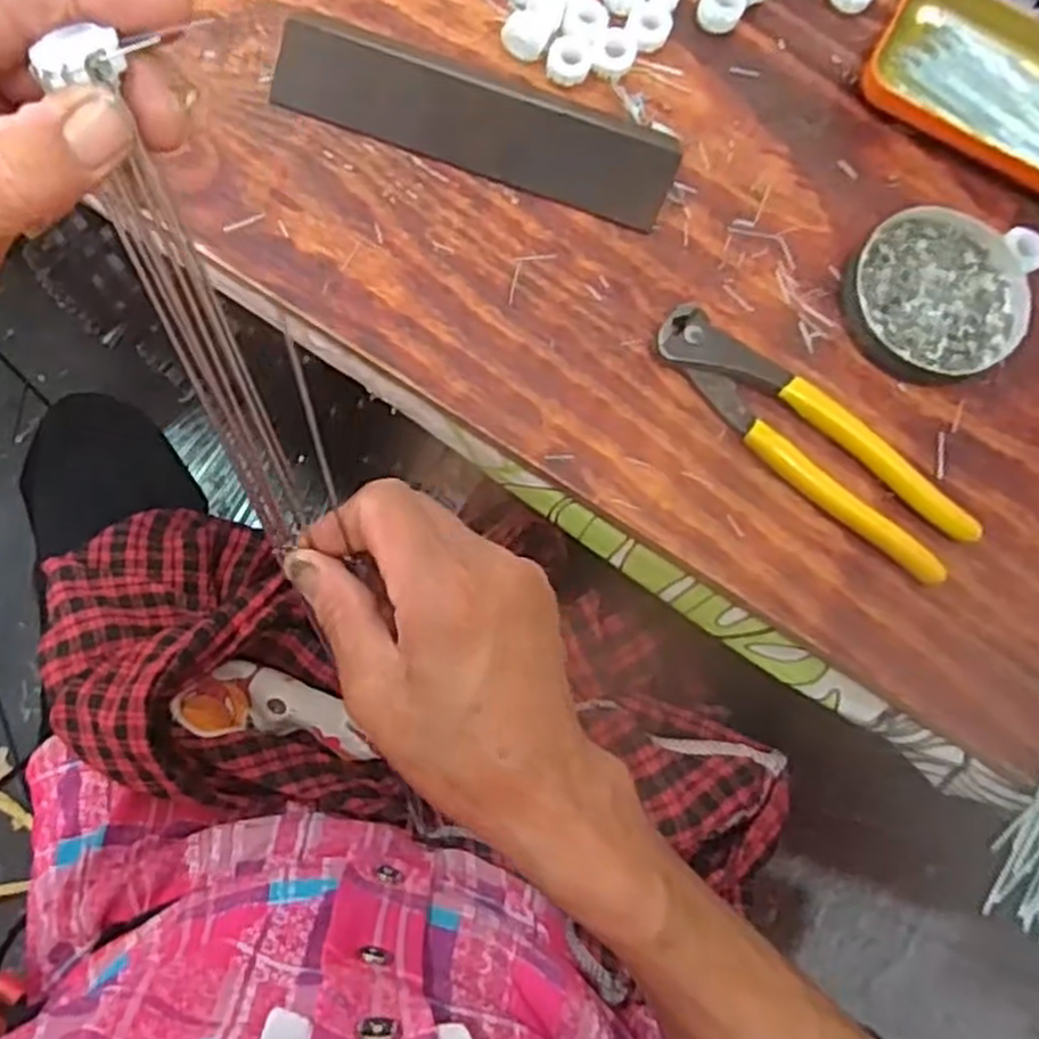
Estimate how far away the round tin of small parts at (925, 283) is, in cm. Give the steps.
Edge pixels: (841, 292), (1032, 292)
True span across the line of sight ≈ 9.1 cm
Span in the image = 1032 - 841 = 191 px
Focal length ≈ 880 px
Depth = focal length * true span / span in the image = 880 * 9.1 / 191 = 41.9 cm
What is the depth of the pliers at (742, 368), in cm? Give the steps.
Edge pixels: (654, 335), (948, 577)
True span across the line of sight ≈ 17.5 cm
Span in the image = sqrt((948 - 654)^2 + (577 - 335)^2) = 381 px
Depth = focal length * true span / span in the image = 880 * 17.5 / 381 = 40.4 cm
